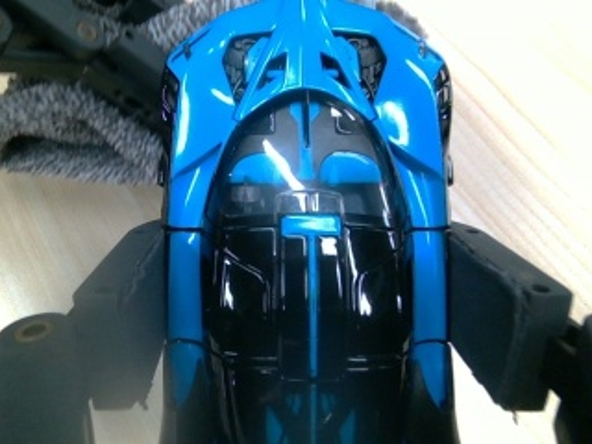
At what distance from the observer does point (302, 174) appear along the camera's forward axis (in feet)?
0.255

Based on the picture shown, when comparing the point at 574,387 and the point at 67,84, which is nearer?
the point at 574,387

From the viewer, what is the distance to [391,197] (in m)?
0.079

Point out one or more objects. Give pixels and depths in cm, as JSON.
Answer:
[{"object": "blue toy car", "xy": [306, 230], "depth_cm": 7.5}]

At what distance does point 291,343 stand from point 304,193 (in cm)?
2.8

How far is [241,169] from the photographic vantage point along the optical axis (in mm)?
78

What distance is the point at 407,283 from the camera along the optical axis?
8.1cm

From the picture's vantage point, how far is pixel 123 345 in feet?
0.199

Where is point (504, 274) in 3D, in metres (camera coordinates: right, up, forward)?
(0.035, -0.009, 0.070)

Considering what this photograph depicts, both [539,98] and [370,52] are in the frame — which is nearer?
[370,52]

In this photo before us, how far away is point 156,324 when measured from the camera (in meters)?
0.074

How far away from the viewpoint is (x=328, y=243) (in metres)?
0.076

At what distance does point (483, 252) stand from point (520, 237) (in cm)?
13.0

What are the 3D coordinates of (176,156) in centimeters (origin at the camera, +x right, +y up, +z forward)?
(-2.4, 1.3, 7.8)

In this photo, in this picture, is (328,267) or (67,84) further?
(67,84)

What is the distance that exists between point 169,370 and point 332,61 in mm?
71

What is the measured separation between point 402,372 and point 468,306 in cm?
1.8

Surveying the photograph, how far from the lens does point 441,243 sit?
0.082 meters
